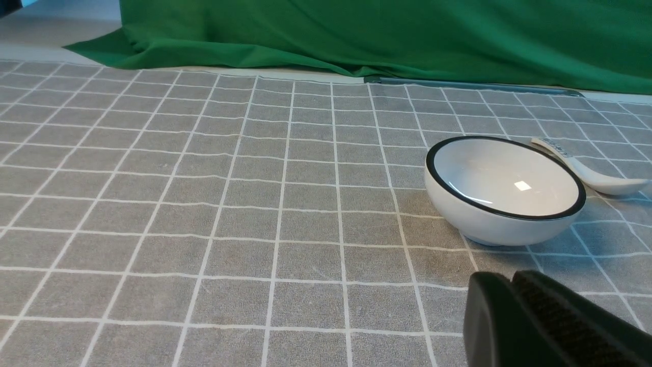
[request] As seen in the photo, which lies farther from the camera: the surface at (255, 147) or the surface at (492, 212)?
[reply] The surface at (255, 147)
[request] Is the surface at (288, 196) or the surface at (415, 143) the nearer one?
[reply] The surface at (288, 196)
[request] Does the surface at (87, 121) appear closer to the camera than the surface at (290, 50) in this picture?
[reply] Yes
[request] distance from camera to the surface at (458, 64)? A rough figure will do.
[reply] 63 cm
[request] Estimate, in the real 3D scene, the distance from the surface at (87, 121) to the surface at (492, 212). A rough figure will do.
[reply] 40 cm
